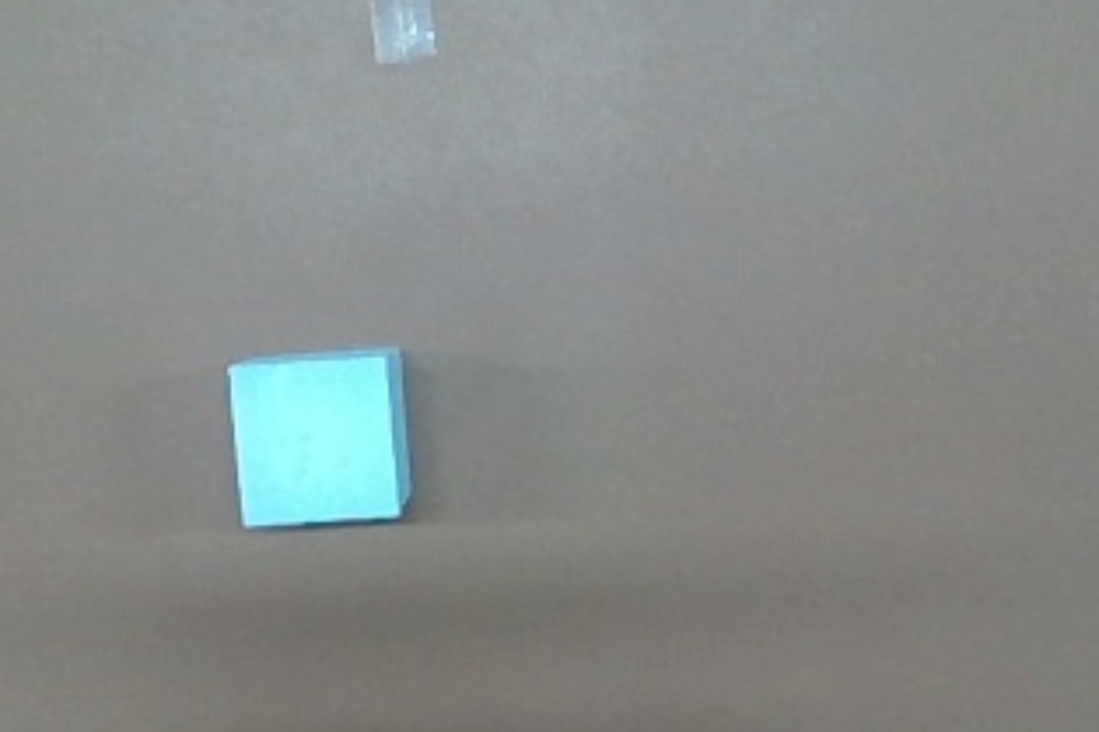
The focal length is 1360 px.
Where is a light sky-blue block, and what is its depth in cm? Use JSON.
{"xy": [320, 425], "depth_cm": 50.8}
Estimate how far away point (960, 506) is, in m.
0.564
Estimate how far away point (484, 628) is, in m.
0.576
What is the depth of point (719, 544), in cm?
56.8
